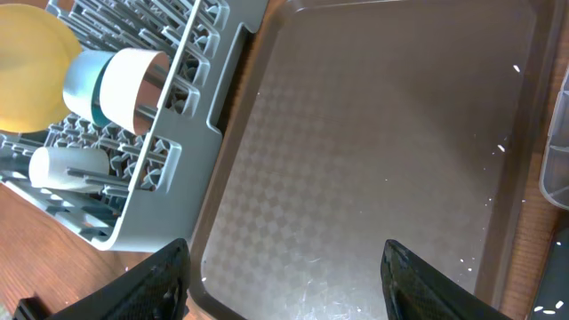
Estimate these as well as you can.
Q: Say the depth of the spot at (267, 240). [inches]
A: approx. 12.6in
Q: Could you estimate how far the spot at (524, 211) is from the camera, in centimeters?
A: approx. 21.9cm
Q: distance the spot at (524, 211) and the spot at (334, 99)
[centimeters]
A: approx. 19.6cm
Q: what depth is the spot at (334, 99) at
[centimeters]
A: approx. 32.3cm
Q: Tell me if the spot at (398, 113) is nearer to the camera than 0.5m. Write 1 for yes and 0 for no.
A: 1
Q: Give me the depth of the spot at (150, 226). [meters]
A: approx. 0.328m
